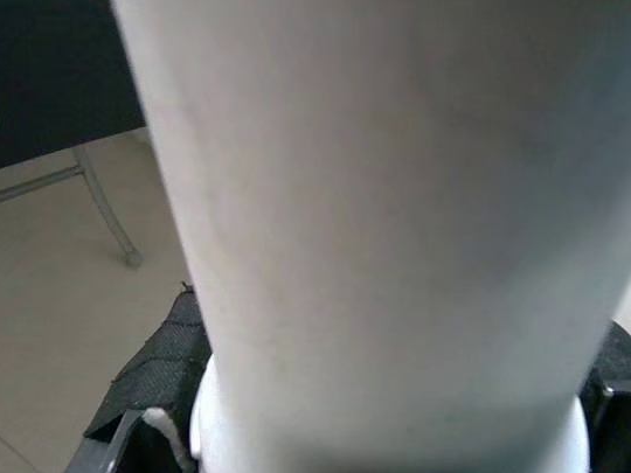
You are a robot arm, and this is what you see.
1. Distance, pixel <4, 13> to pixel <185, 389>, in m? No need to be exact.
0.24 m
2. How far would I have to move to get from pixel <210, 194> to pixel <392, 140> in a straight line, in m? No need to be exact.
0.02 m
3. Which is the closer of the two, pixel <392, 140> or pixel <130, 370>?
pixel <392, 140>
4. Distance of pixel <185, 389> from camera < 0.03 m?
no
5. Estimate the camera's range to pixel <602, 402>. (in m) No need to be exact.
0.06 m
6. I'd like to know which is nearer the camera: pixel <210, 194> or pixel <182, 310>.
pixel <210, 194>
